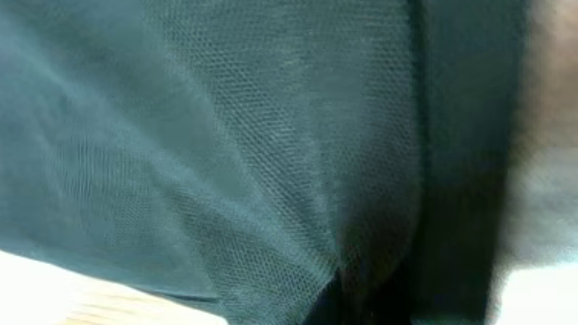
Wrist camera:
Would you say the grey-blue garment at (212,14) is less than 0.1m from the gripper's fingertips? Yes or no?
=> yes
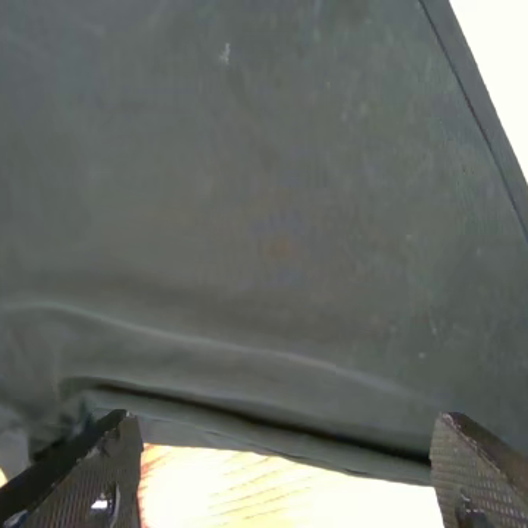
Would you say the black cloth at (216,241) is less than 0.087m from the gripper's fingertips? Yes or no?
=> no
